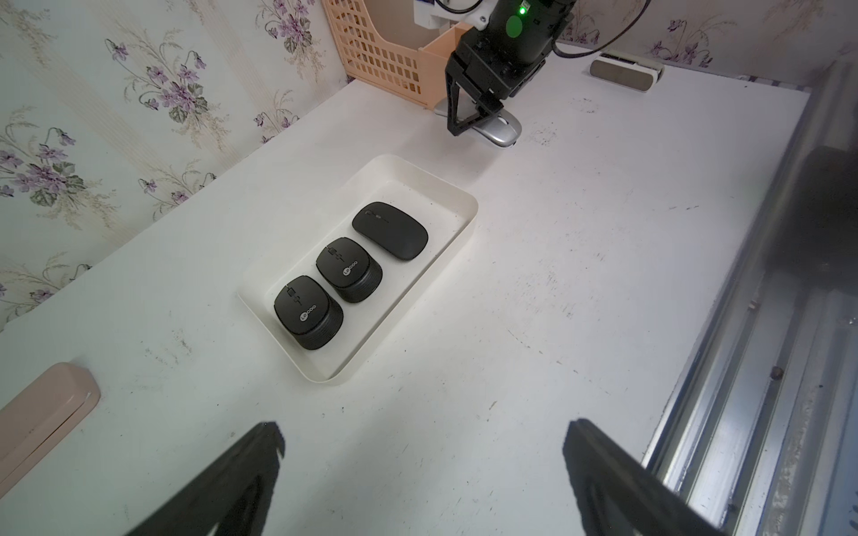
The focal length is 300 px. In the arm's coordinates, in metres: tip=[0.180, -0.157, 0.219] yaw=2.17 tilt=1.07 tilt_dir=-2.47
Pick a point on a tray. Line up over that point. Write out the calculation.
Tray: at (391, 181)
Spot straight below the gripper: (457, 464)
Offset right in the image ≈ -0.078 m
Offset up in the image ≈ 0.351 m
Image right, in the arm's axes = (cos(yaw), sin(yaw)) = (cos(2.17), sin(2.17)) = (-0.564, 0.826)
Image up, in the arm's axes = (-sin(yaw), cos(yaw)) = (-0.826, -0.564)
Move = offset right × image right + offset up × image up = -0.078 × (-0.564, 0.826) + 0.351 × (-0.826, -0.564) = (-0.246, -0.262) m
Goal = tip + move = (0.180, -0.157) + (-0.246, -0.262) = (-0.066, -0.419) m
Distance to move = √((-0.246)² + (-0.262)²) = 0.359 m
Lined up to begin with (within 0.02 m)? 0.359 ≥ 0.02, so no
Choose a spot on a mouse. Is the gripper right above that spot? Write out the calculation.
Mouse: at (380, 222)
Spot straight below the gripper: (457, 464)
Offset right in the image ≈ -0.084 m
Offset up in the image ≈ 0.257 m
Image right, in the arm's axes = (cos(yaw), sin(yaw)) = (cos(2.17), sin(2.17)) = (-0.564, 0.826)
Image up, in the arm's axes = (-sin(yaw), cos(yaw)) = (-0.826, -0.564)
Move = offset right × image right + offset up × image up = -0.084 × (-0.564, 0.826) + 0.257 × (-0.826, -0.564) = (-0.165, -0.214) m
Goal = tip + move = (0.180, -0.157) + (-0.165, -0.214) = (0.015, -0.371) m
Distance to move = √((-0.165)² + (-0.214)²) = 0.270 m
Lined up (within 0.02 m)? 0.270 ≥ 0.02, so no
